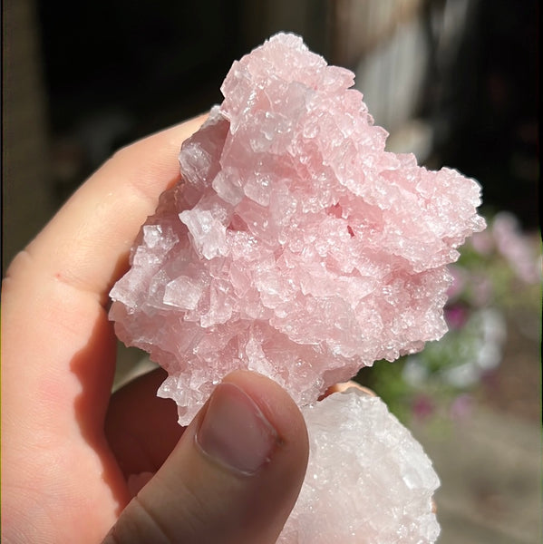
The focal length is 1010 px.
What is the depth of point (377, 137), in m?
0.226
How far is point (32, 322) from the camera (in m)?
0.250
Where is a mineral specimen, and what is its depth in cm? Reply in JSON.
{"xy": [292, 238], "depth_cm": 21.8}
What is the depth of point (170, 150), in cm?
27.6
